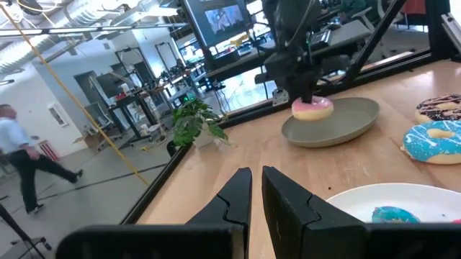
The gripper's remaining advance to be level with the white plate located at x=431, y=202 is four inches.
